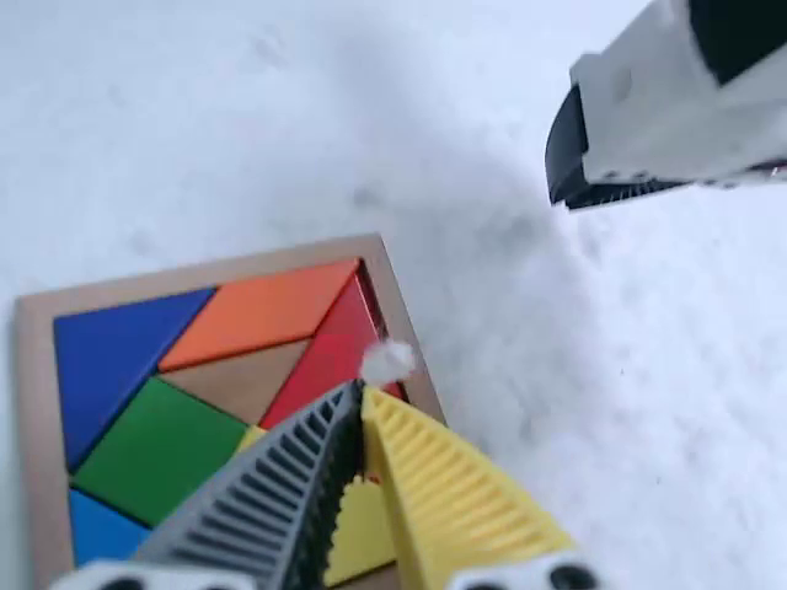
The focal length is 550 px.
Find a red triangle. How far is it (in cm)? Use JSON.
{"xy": [326, 357], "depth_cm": 18.2}
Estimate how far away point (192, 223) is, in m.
0.202
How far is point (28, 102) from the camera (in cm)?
20.9
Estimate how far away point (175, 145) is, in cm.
21.4
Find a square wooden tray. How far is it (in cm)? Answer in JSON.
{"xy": [397, 301], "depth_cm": 19.8}
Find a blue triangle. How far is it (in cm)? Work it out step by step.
Location: (112, 352)
Edges: (63, 316), (144, 380)
Apparent span = √((144 - 63)² + (380 - 316)²) = 103 px
Physical span ≈ 3.2 cm
Distance = focal length · physical span / apparent span = 550 · 3.2 / 103 = 17.1 cm
